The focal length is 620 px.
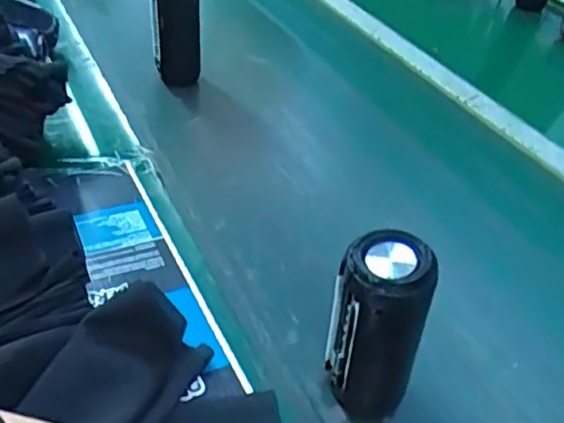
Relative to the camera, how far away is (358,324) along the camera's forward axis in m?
0.42

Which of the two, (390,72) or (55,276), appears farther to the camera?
(390,72)

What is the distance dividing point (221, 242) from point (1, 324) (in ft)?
0.76

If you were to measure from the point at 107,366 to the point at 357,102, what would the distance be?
2.207 feet

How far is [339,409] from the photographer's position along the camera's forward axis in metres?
0.48

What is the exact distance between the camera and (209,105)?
837 millimetres

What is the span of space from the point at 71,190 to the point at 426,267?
1.279 ft

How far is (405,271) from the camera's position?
40.9 cm

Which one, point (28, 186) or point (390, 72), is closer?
point (28, 186)

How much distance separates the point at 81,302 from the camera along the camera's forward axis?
46.9 cm

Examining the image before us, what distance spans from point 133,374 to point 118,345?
2.3 centimetres

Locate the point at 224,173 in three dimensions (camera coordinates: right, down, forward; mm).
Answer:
(-67, -44, 717)

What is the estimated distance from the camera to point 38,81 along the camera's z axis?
1.943ft

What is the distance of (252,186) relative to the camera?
706 millimetres

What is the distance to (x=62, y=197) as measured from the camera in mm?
625

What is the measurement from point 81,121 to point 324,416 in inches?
18.05

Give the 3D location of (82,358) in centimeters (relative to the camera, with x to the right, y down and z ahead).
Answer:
(-14.0, 10.3, 43.4)

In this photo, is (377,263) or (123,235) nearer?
(377,263)

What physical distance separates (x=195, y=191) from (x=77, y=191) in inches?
4.82

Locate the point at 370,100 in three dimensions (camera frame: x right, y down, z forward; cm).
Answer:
(13.5, -17.1, 97.3)

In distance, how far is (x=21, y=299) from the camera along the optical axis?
455mm

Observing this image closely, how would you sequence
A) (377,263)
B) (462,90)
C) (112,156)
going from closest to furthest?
(377,263), (112,156), (462,90)

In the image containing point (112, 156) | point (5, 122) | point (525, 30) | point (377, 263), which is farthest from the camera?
point (525, 30)
